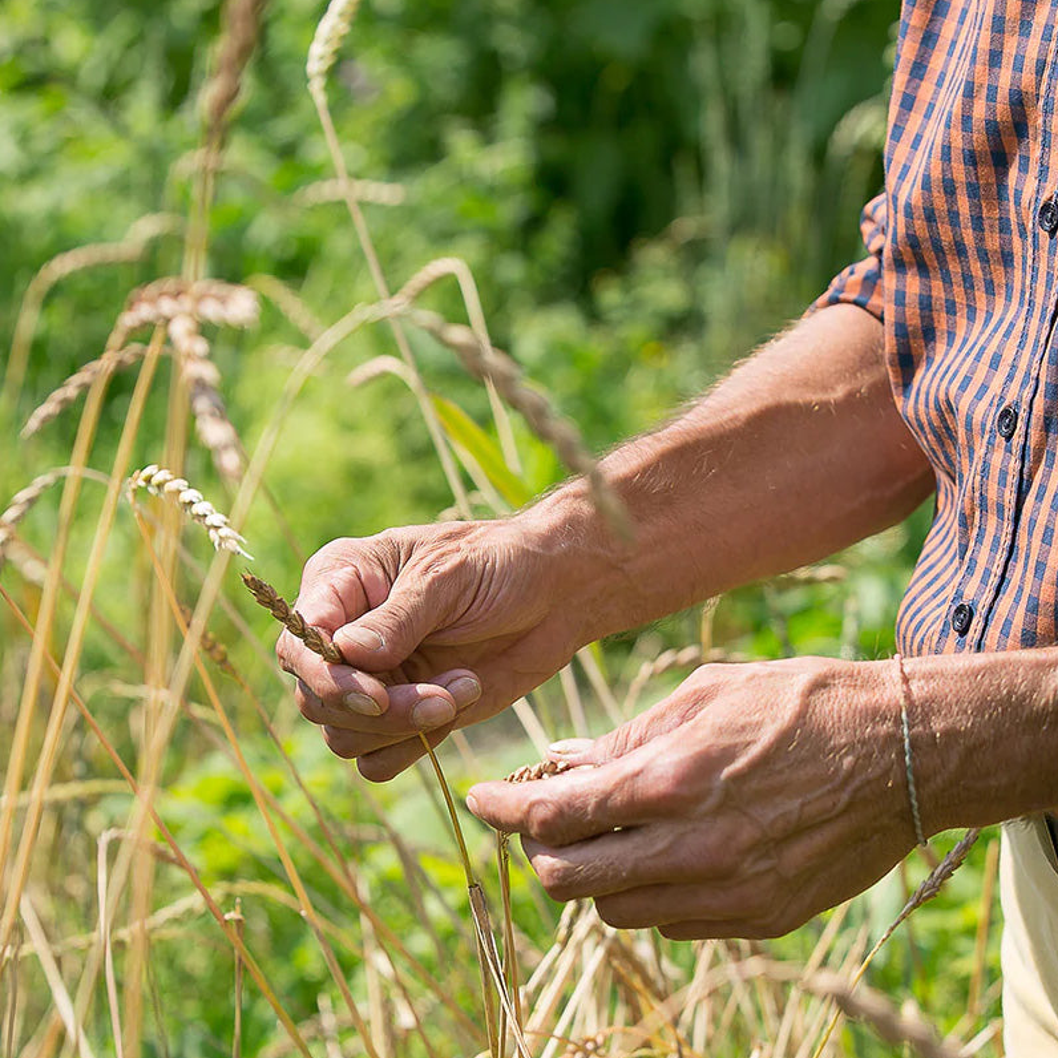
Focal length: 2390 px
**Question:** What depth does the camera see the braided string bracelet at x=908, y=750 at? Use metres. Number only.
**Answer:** 0.854

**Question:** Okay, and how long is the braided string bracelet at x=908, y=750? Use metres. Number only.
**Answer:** 0.070

